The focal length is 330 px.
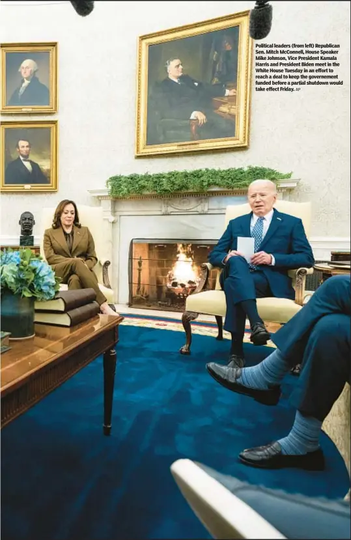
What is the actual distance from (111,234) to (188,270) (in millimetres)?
833

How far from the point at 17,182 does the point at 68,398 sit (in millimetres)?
2686

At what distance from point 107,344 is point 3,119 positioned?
9.29ft

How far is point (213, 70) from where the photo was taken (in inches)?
113

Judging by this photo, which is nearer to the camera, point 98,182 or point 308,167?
point 308,167

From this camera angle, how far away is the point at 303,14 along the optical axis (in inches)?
44.9

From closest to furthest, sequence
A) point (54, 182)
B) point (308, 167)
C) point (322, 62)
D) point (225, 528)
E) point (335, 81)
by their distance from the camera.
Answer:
point (225, 528) < point (335, 81) < point (322, 62) < point (308, 167) < point (54, 182)

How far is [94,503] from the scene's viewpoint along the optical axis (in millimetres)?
696

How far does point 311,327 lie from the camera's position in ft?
2.77

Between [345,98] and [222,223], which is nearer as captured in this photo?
[345,98]

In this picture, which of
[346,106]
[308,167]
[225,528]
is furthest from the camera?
[308,167]

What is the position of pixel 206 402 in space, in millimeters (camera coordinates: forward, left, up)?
(1229, -115, -488)

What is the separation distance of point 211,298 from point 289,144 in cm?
164

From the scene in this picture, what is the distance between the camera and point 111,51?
2543mm

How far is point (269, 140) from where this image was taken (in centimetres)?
275

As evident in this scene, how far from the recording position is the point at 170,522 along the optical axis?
515 mm

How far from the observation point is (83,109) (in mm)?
2570

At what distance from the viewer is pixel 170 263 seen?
3229 millimetres

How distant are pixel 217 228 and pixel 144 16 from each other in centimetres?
194

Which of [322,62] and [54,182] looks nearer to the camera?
[322,62]

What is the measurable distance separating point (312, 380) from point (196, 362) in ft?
3.26

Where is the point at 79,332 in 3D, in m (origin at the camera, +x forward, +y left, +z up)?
(0.94, 0.27, -0.18)

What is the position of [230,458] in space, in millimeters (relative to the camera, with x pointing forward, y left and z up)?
(856, -141, -486)
